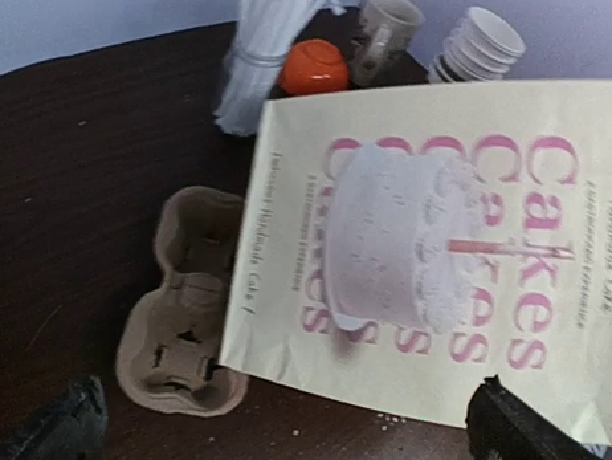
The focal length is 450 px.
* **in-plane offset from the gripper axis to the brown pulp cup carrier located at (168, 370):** left: 9.7 centimeters / down: 19.1 centimeters
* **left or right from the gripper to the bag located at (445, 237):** right
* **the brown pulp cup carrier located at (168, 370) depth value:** 33.5 centimeters
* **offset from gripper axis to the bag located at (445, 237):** right: 8.7 centimeters / down: 3.8 centimeters
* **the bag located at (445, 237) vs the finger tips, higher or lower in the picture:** higher
